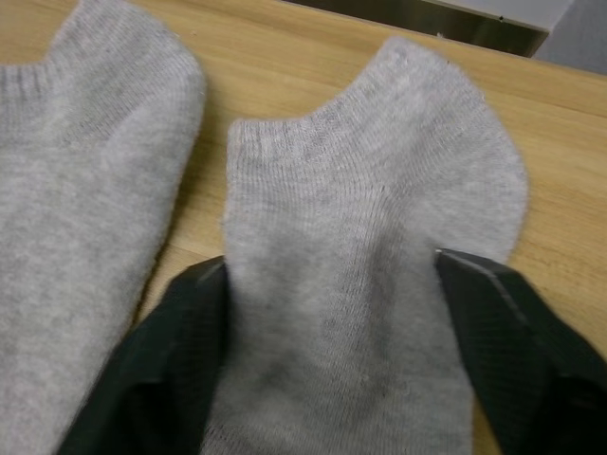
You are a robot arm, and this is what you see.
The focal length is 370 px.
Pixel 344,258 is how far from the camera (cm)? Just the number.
9.5
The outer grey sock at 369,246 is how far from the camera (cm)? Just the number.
9.7
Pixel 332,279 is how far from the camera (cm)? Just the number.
9.3
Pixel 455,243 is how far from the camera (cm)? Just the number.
10.4
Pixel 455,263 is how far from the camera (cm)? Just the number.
8.7
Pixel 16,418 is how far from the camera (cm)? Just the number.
7.9
